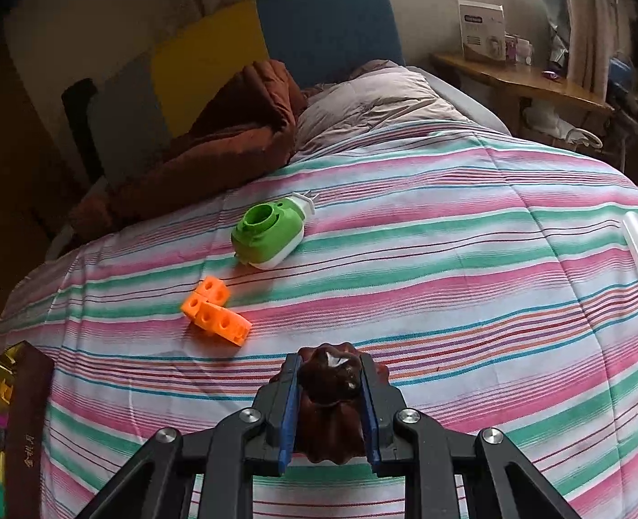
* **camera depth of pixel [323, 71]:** 26 inches
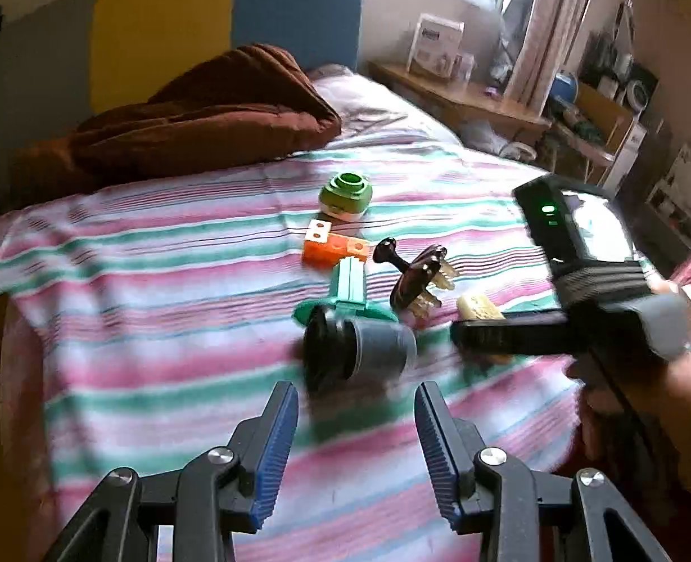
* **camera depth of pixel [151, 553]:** 2 inches
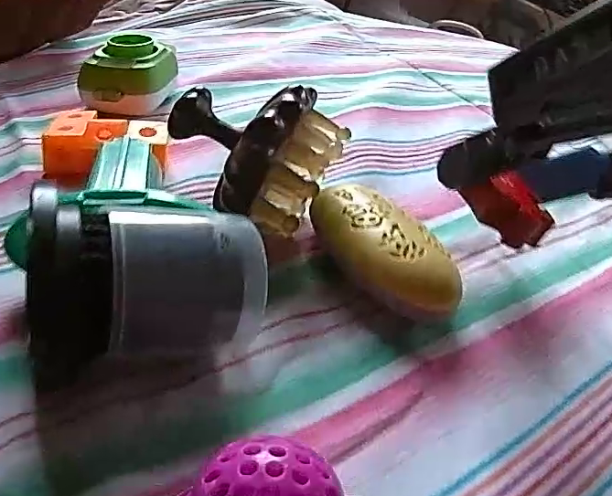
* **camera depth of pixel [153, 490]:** 5 inches
